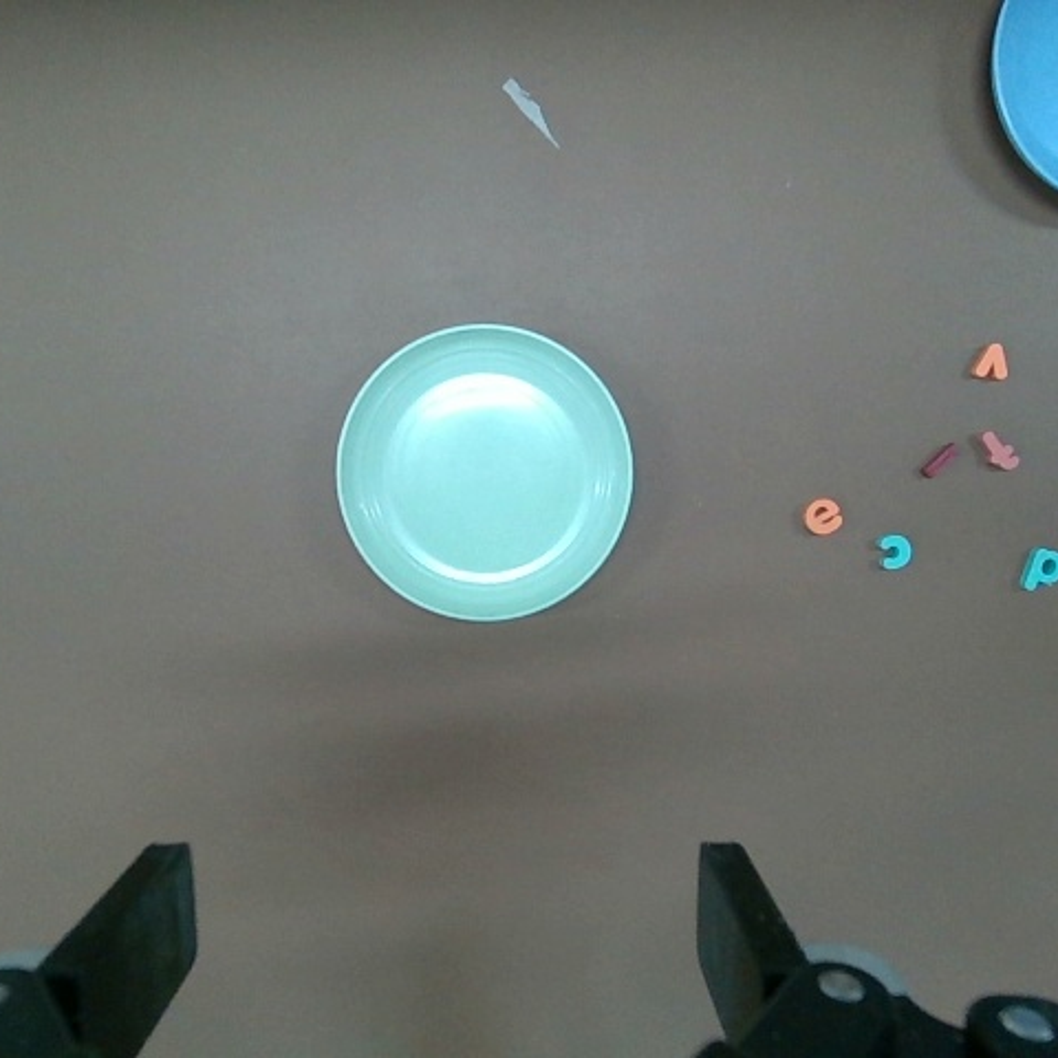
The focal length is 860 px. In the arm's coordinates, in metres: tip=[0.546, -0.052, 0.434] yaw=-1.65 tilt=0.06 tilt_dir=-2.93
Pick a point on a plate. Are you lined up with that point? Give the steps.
Plate: at (483, 441)
Spot straight below the gripper: (477, 537)
Error right in the picture ≈ 0.006 m
Error up in the picture ≈ 0.065 m
Picture right, in the arm's axes = (cos(yaw), sin(yaw)) = (cos(-1.65), sin(-1.65)) = (-0.079, -0.997)
Picture up, in the arm's axes = (-sin(yaw), cos(yaw)) = (0.997, -0.079)
Move = error right × picture right + error up × picture up = 0.006 × (-0.079, -0.997) + 0.065 × (0.997, -0.079) = (0.064, -0.011) m
Goal = tip + move = (0.546, -0.052) + (0.064, -0.011) = (0.610, -0.063) m
Length of the move = √(0.064² + (-0.011)²) = 0.065 m
Lined up (within 0.02 m)? 0.065 ≥ 0.02, so no
